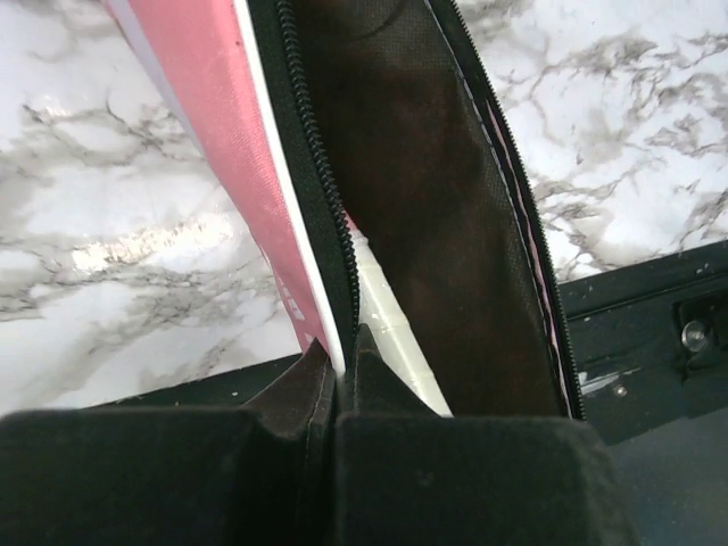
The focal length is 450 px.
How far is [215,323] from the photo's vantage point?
339 millimetres

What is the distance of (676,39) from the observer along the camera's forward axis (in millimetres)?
446

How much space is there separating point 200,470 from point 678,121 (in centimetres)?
55.3

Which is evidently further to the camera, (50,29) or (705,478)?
(705,478)

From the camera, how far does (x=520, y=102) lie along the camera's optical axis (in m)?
0.404

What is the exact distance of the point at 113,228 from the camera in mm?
325

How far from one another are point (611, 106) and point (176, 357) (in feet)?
1.480

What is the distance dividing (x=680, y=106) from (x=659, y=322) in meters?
0.220

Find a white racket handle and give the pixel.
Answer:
(393, 341)

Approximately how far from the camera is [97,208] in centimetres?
32.3

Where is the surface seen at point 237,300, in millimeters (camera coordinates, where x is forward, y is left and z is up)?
(343, 100, -17)

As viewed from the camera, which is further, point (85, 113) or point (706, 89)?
point (706, 89)

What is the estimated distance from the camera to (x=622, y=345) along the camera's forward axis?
421mm

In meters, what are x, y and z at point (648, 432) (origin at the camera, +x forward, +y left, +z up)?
(0.420, -0.269, -0.147)

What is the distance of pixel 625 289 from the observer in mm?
426

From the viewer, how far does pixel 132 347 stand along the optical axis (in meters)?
0.326

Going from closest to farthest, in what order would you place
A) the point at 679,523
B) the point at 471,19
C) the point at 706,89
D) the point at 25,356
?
the point at 25,356, the point at 471,19, the point at 679,523, the point at 706,89

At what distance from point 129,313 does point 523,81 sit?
38.9 centimetres
